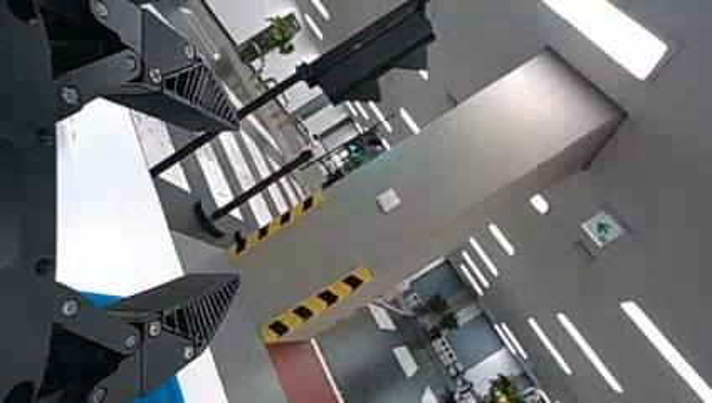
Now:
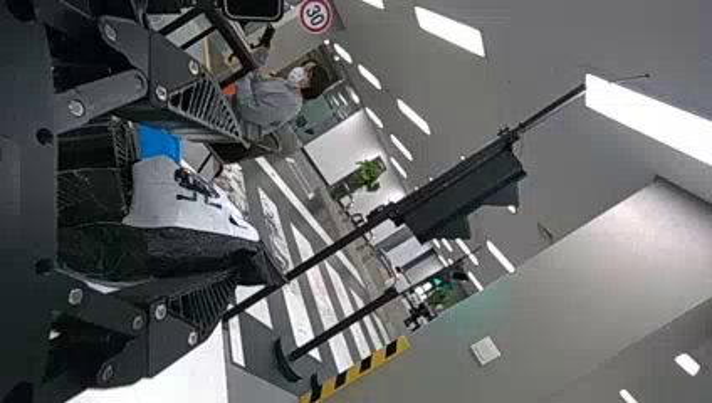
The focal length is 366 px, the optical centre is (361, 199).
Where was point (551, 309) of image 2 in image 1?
[445, 164]
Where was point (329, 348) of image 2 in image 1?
[250, 208]
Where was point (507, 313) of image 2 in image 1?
[409, 168]
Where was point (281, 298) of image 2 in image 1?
[196, 164]
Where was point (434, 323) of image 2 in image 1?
[344, 180]
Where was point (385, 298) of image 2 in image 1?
[300, 159]
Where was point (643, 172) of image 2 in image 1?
[537, 41]
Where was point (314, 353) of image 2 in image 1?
[236, 213]
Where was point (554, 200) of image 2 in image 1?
[462, 67]
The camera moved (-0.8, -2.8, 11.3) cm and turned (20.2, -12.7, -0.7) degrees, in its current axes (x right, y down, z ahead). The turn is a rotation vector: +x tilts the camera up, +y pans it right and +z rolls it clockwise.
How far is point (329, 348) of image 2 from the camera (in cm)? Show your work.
In image 1: (250, 208)
Lens distortion: small
Without the rotation = (250, 208) rotated by (-20.2, 12.7, 0.7) degrees = (329, 340)
Disparity in y = 340 - 348 = -8 px, too small to triangulate
Depth by eye ≈ 348.4 cm
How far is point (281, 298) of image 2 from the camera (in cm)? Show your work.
In image 1: (196, 164)
Lens distortion: small
Without the rotation = (196, 164) rotated by (-20.2, 12.7, 0.7) degrees = (283, 292)
Disparity in y = 292 - 298 = -6 px, too small to triangulate
Depth by eye ≈ 307.7 cm
